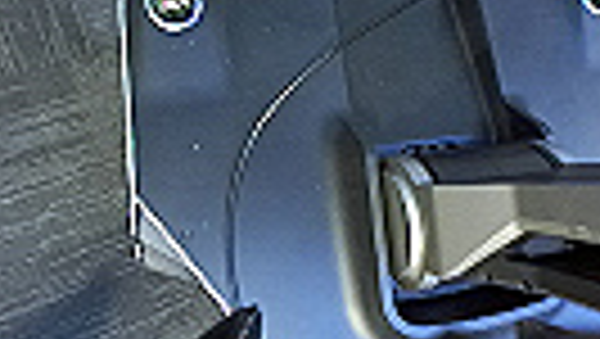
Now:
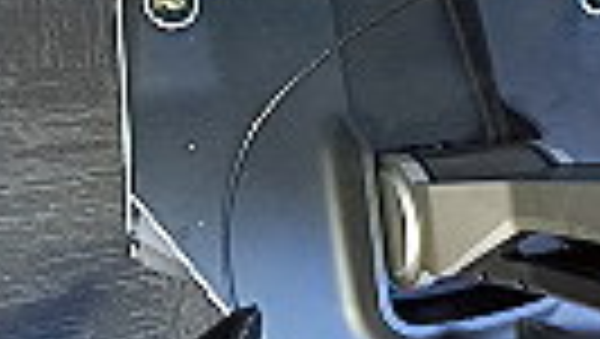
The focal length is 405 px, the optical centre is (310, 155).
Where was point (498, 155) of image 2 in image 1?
[504, 153]
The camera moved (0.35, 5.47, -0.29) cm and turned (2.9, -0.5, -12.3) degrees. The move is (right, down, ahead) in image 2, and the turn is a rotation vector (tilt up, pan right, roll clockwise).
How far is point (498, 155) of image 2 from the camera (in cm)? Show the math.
In image 1: (504, 153)
Lens distortion: small
Corrected for the turn = (504, 153) rotated by (-2.9, 0.5, 12.3) degrees = (503, 215)
Disparity in y = 215 − 155 = 60 px
Pixels from centre = 215 − 155 = 60 px
Depth = (focal length × move down − pixels from centre × move ahead) ÷ disparity = (405 × 5.47 − 60 × (-0.29)) ÷ 60 = (2215.35 − (-17.4)) ÷ 60 = 2232.75 ÷ 60 = 37.2 cm
